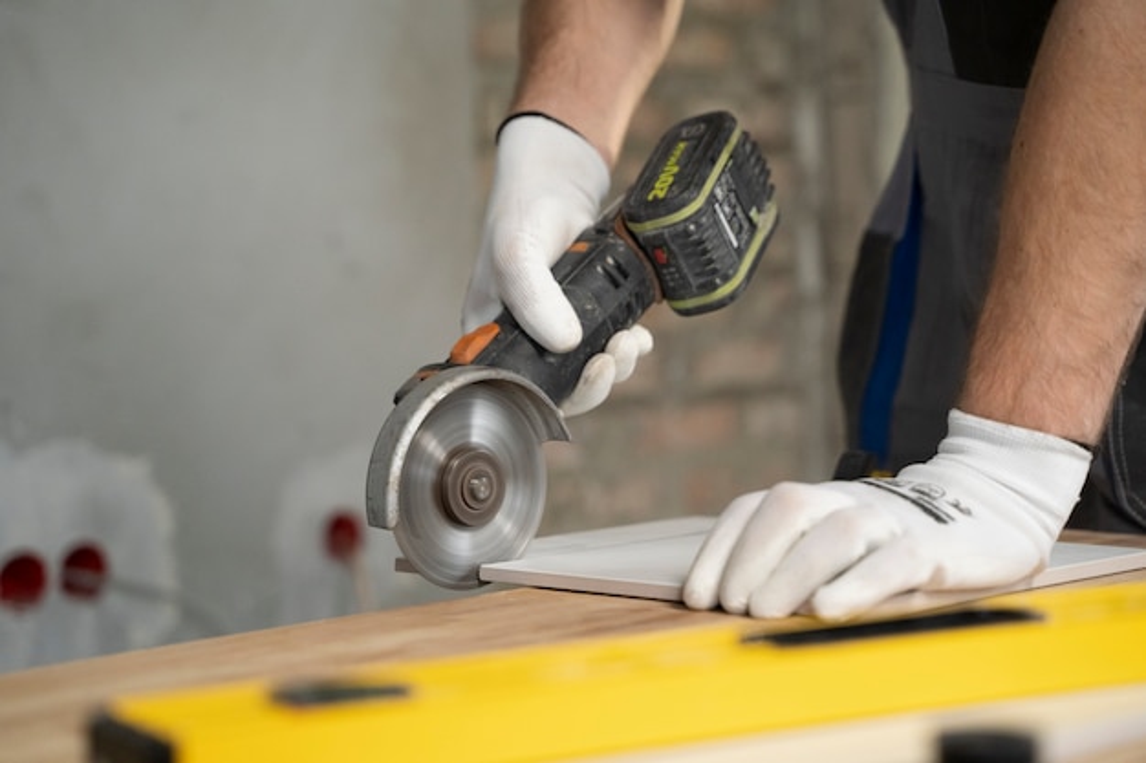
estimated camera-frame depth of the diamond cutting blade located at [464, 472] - 105 cm
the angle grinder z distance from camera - 106 cm
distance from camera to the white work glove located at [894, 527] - 95 cm
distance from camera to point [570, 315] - 110 cm
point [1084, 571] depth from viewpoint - 103 cm
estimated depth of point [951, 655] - 81 cm
